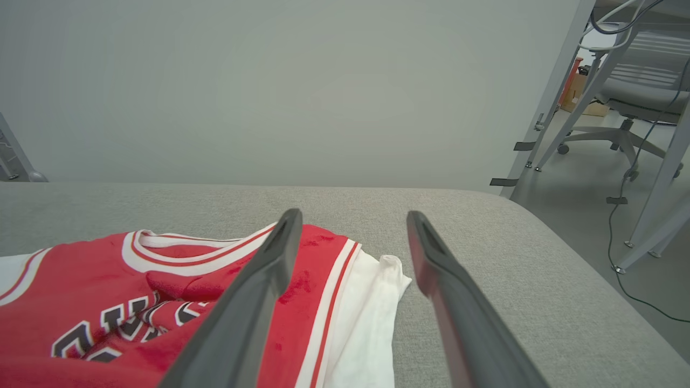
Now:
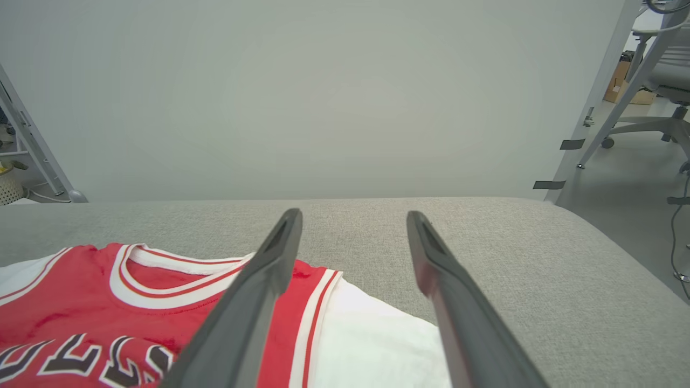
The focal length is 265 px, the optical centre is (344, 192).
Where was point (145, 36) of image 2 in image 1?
[121, 16]
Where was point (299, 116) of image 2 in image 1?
[276, 106]
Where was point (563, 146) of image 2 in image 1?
[516, 148]
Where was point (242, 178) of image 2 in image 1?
[217, 164]
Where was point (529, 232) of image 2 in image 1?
[479, 219]
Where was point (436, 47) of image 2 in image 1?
[407, 49]
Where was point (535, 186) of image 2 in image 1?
[491, 183]
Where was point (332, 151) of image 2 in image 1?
[307, 142]
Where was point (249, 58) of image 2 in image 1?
[228, 46]
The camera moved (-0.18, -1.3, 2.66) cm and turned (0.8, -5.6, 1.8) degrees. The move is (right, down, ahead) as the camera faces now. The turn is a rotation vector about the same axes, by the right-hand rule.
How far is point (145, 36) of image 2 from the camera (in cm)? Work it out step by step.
In image 1: (121, 16)
Lens distortion: too large to triangulate
Estimated depth ≈ 43.5 cm
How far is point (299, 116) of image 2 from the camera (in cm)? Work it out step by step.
In image 1: (276, 106)
Lens distortion: small
Without the rotation = (276, 106) rotated by (-0.8, 5.6, -1.8) degrees = (301, 113)
Disparity in y = 113 - 116 = -3 px, too small to triangulate
Estimated depth ≈ 48.6 cm
